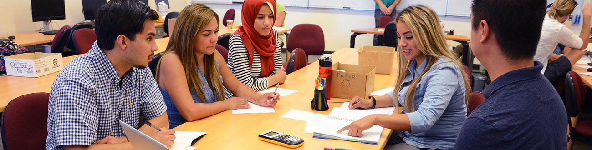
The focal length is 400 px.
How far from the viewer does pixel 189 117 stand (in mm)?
1851

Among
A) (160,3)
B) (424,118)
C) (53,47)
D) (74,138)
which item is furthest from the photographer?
(160,3)

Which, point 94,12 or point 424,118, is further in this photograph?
point 94,12

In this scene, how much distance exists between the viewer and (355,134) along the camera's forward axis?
63.7 inches

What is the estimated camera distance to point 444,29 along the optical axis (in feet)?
20.9

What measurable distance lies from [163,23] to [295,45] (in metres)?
2.74

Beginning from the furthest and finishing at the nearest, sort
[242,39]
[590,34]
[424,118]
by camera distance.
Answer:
[590,34] > [242,39] > [424,118]

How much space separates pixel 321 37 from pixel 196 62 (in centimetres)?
297

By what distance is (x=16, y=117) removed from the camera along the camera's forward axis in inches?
60.4

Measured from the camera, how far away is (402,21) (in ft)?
6.20

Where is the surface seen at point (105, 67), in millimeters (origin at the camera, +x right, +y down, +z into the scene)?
(-692, -27, 1472)

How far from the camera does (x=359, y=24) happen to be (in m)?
7.46

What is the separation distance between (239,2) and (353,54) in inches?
182

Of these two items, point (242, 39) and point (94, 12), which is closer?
point (242, 39)

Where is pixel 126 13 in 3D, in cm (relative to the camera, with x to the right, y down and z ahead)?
(-60, -22, 144)

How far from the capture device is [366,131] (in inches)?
66.8

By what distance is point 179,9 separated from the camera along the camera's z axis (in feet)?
26.8

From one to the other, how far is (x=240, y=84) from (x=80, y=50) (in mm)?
2513

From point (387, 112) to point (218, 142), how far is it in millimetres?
879

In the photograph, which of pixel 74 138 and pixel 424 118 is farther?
pixel 424 118

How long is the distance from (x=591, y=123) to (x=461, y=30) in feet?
13.2

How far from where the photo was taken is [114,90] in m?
1.53

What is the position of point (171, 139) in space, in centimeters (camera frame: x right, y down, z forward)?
(-47, 24, 153)
